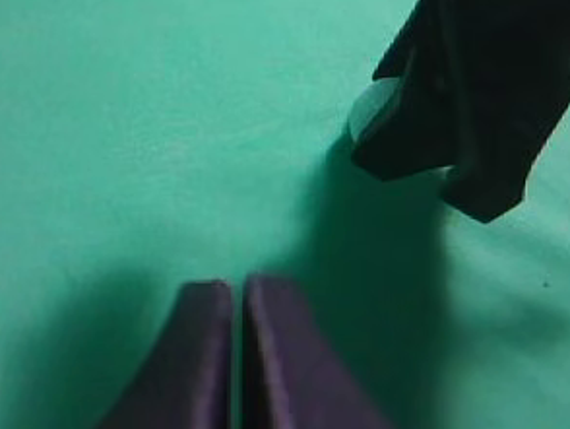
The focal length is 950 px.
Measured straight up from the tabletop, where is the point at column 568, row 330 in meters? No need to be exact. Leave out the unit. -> 0.00
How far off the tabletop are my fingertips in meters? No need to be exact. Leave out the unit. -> 0.25
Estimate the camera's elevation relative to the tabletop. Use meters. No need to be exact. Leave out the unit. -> 0.37
